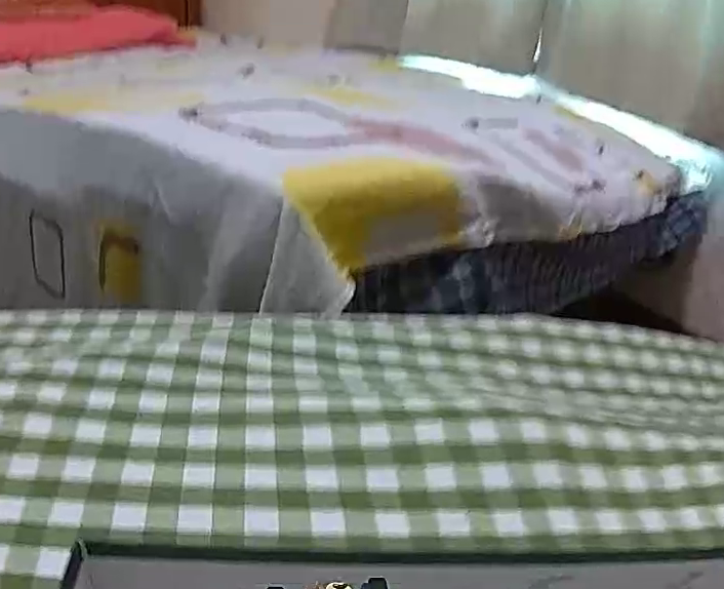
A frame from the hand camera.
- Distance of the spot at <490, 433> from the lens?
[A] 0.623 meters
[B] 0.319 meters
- [B]
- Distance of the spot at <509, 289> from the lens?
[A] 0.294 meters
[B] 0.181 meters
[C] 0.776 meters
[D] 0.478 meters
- [C]
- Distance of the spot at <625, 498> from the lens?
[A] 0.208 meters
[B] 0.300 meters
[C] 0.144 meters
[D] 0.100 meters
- [B]
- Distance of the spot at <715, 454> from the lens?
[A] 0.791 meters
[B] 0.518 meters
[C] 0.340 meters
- [C]
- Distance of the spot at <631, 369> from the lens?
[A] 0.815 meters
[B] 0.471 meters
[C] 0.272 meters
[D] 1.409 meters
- [B]
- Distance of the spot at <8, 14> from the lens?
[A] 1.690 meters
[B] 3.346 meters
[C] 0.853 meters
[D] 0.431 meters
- [A]
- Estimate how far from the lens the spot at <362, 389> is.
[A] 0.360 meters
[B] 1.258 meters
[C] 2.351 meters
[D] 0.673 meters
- [A]
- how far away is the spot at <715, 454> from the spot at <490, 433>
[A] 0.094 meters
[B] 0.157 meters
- [B]
